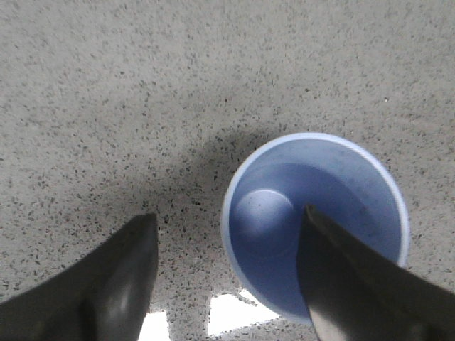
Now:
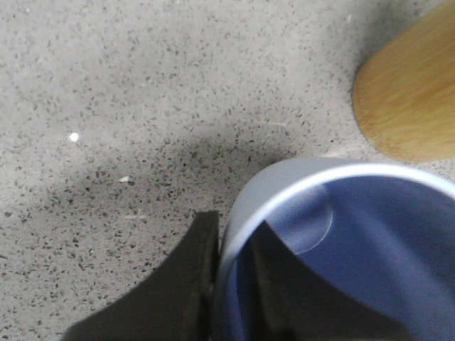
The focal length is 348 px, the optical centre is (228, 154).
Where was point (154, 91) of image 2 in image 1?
[415, 45]
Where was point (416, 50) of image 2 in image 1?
out of view
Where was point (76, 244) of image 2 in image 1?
[344, 123]
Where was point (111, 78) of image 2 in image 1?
[389, 28]
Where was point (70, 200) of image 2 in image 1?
[346, 95]
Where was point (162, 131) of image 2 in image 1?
[415, 72]
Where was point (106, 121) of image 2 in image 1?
[380, 54]
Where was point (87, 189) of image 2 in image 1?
[358, 92]
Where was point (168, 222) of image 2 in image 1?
[405, 132]
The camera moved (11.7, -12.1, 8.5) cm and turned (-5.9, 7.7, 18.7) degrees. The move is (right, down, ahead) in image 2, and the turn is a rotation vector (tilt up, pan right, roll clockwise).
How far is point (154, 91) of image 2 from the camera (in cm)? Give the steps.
Match in image 1: (415, 45)
Lens distortion: small
With the camera's turn undone = (415, 45) rotated by (5.9, -7.7, -18.7) degrees = (317, -35)
Parallax in x = 317 - 154 = 163 px
Pixels from centre = 317 - 228 = 89 px
Depth = (focal length · move right - pixels from centre · move ahead) / parallax = (348 · 11.7 - 89 · 8.5) / 163 = (4071.6 - 756.5) / 163 = 3315.1 / 163 = 20.3 cm
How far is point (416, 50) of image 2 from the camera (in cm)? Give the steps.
Match in image 1: out of view, so can't triangulate
Depth ≈ 16.9 cm
